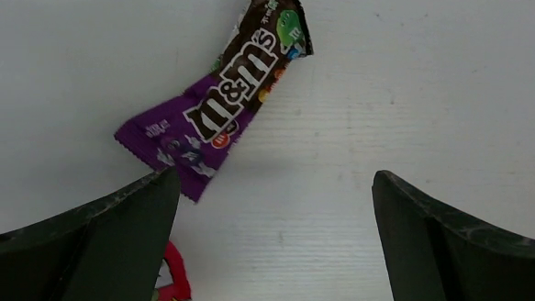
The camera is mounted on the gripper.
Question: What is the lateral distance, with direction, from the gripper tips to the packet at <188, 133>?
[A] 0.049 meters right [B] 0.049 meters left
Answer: [B] 0.049 meters left

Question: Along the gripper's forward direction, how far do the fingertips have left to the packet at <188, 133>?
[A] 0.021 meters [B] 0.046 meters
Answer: [B] 0.046 meters

